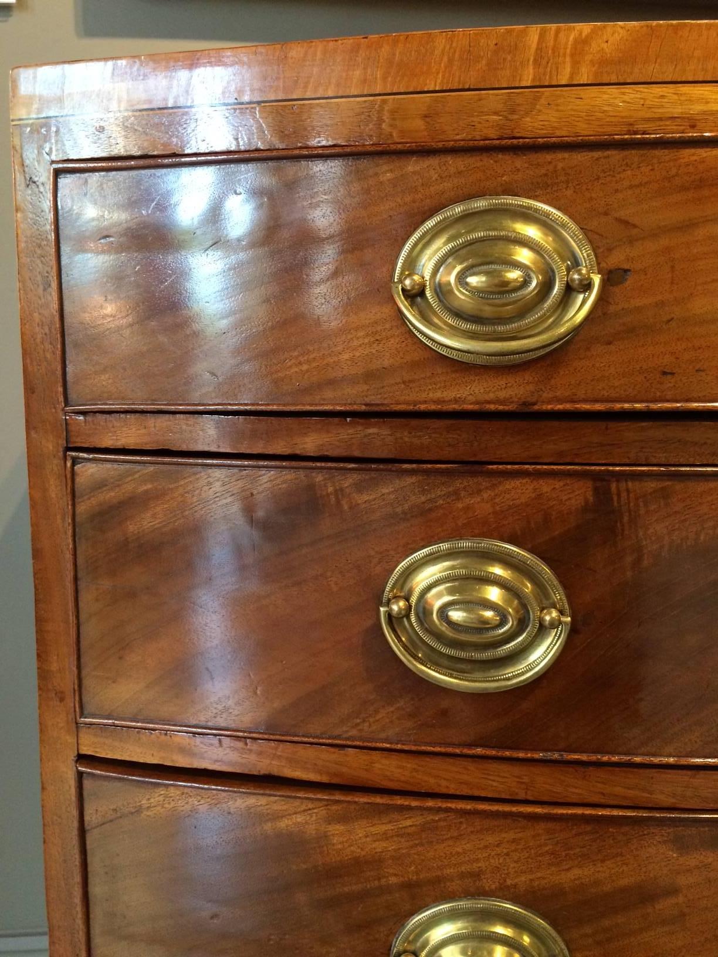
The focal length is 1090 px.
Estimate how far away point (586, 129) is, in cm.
45.3
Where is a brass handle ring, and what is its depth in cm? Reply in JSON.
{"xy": [497, 280], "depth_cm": 45.4}
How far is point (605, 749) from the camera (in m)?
0.489
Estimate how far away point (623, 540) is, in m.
0.474
